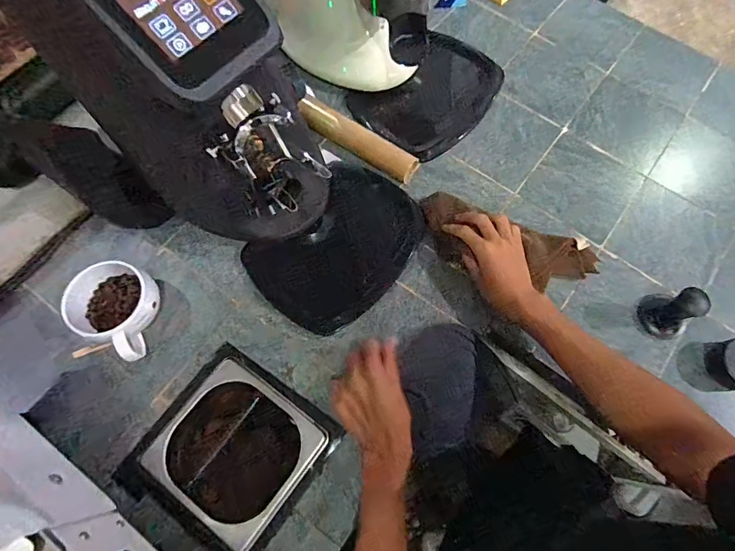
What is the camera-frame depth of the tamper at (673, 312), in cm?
54.8
